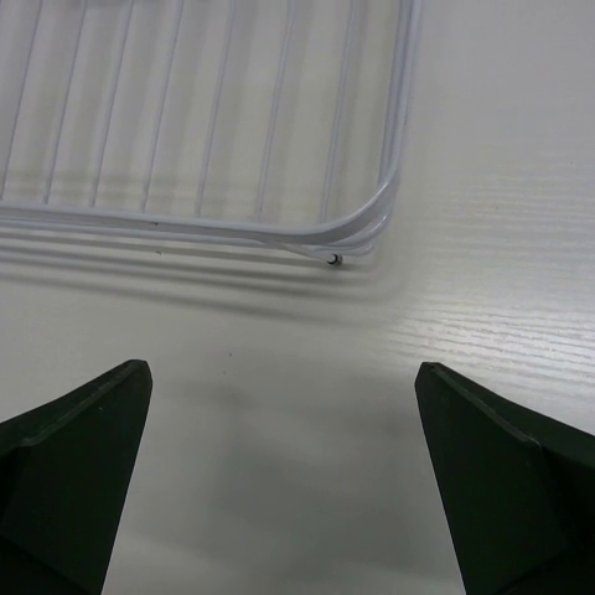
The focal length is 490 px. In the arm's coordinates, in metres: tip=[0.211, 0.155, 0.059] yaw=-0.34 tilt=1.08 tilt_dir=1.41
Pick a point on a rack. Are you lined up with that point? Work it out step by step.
Rack: pixel (238, 123)
Going straight down, the gripper lands at: (332, 382)
Offset right in the picture ~ -0.044 m
Offset up in the picture ~ 0.132 m
Picture right, in the arm's axes = (cos(yaw), sin(yaw)) = (cos(-0.34), sin(-0.34)) = (0.943, -0.333)
Picture up, in the arm's axes = (-sin(yaw), cos(yaw)) = (0.333, 0.943)
Move = offset right * picture right + offset up * picture up = -0.044 * (0.943, -0.333) + 0.132 * (0.333, 0.943) = (0.002, 0.139) m
Target = tip + move = (0.211, 0.155) + (0.002, 0.139) = (0.213, 0.294) m
Distance to move = sqrt(0.002**2 + 0.139**2) = 0.139 m
Lined up (within 0.02 m)? 0.139 >= 0.02, so no
